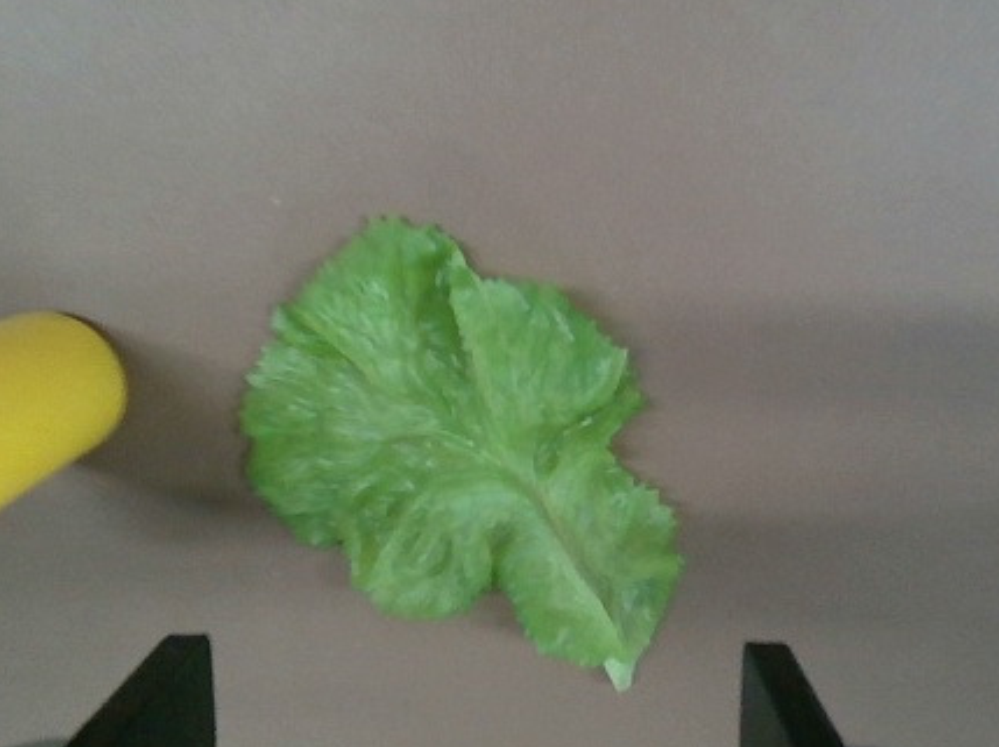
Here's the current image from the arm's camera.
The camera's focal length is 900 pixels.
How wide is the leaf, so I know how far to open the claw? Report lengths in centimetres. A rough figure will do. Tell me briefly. I'd put it at 14 cm.
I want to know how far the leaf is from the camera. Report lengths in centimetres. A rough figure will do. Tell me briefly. I'd estimate 28 cm.
